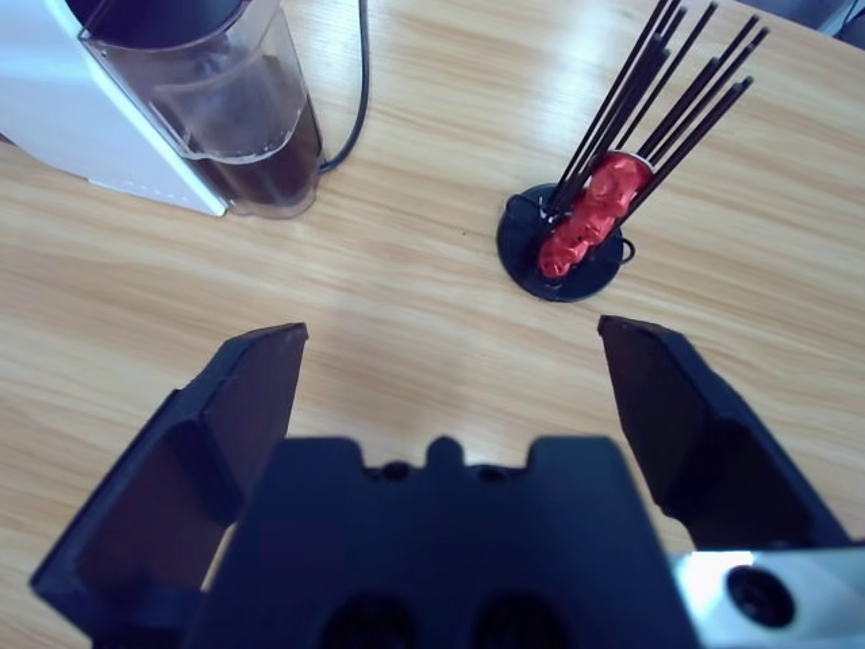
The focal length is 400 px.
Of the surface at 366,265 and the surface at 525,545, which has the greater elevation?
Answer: the surface at 525,545
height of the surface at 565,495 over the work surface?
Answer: 26.8 cm
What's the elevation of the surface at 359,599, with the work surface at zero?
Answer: 27.3 cm
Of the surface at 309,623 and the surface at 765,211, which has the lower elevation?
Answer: the surface at 765,211
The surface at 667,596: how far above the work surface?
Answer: 27.7 cm
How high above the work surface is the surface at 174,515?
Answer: 24.1 cm
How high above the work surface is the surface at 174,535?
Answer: 24.1 cm
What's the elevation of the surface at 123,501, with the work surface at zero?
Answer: 25.5 cm
